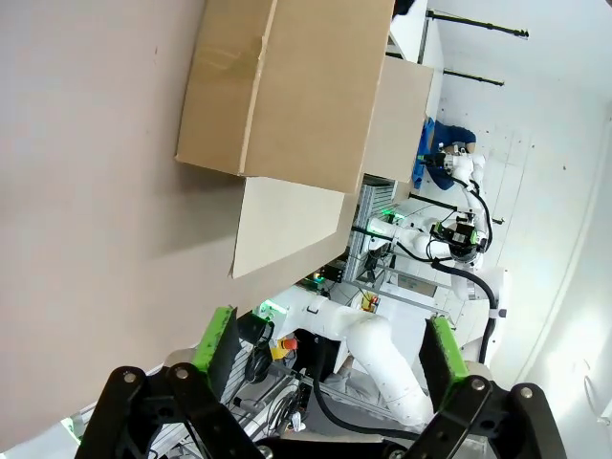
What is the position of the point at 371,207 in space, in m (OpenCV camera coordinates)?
(0.377, -0.163, 2.023)

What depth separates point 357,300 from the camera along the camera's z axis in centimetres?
210.3

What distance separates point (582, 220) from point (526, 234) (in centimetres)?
65.8

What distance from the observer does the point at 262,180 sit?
1.304ft

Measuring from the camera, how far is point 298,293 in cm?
101.7

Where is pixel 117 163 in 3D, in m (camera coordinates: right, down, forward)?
(-0.202, -0.076, 0.325)

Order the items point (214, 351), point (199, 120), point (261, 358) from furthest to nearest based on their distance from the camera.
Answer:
point (261, 358) → point (199, 120) → point (214, 351)

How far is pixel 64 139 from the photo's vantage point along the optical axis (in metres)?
0.258

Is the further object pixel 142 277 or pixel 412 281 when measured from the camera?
pixel 412 281

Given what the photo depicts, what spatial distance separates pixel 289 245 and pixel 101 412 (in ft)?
1.456

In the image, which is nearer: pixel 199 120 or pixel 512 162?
pixel 199 120

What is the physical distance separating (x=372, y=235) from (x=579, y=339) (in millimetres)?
2407

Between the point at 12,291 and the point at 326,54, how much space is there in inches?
14.98

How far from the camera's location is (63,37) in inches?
8.53

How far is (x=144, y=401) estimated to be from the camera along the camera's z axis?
8.8cm

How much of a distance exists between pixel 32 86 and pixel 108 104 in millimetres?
89

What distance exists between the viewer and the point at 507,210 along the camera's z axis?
3.055 metres

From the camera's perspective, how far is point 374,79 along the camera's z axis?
11.84 inches

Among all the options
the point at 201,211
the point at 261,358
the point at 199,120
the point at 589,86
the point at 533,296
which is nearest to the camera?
the point at 199,120

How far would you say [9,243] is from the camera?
229 mm

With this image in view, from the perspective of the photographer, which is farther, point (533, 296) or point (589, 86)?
point (533, 296)

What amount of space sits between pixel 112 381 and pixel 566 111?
3795mm

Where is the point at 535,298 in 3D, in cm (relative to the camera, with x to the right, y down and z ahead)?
(239.0, 66.2, 305.3)
